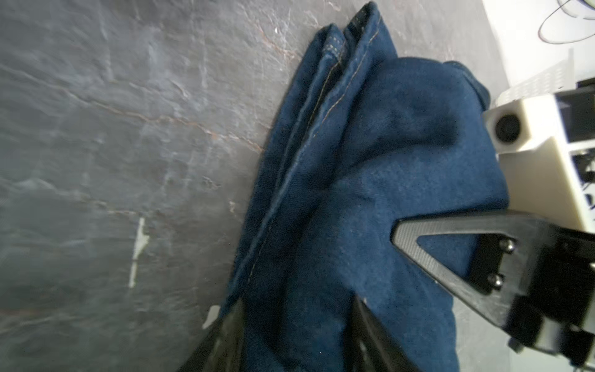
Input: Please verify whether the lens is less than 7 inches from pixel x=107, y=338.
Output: yes
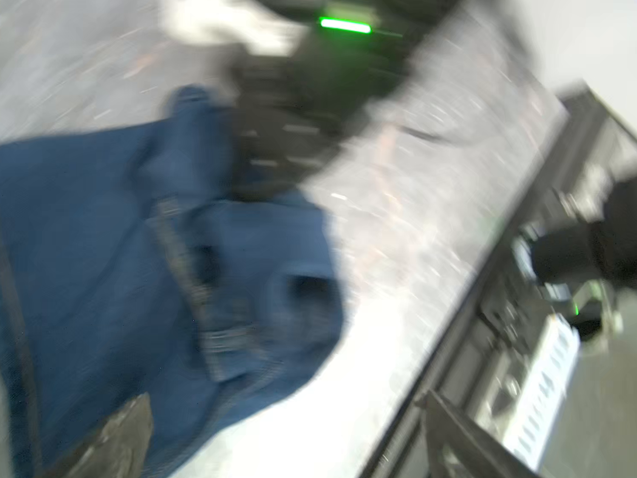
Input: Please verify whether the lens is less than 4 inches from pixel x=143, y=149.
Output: no
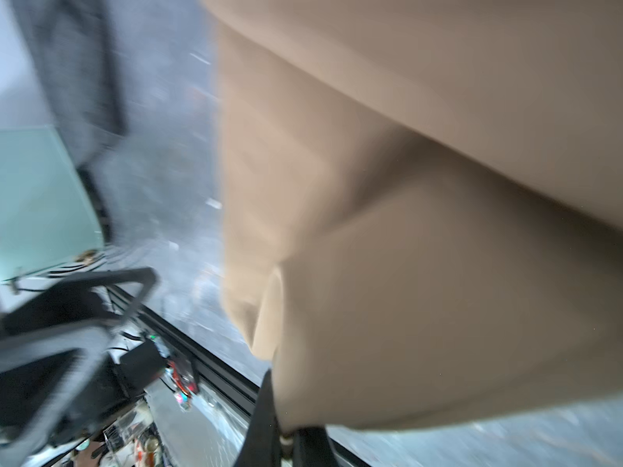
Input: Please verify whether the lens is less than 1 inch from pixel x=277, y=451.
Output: no
